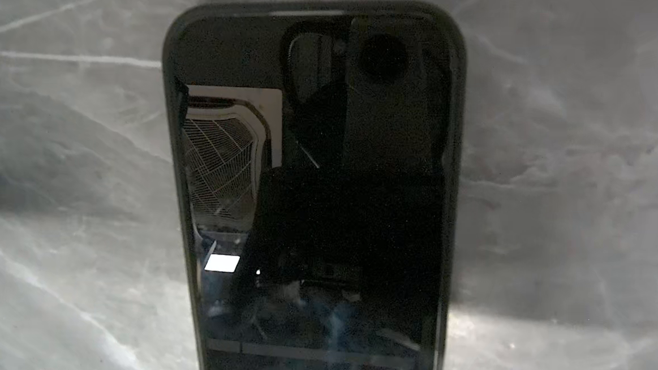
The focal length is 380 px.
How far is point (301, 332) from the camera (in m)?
0.110
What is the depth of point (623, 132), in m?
0.101
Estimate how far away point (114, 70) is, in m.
0.111
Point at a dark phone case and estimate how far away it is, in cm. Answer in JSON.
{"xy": [172, 156], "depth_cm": 10.5}
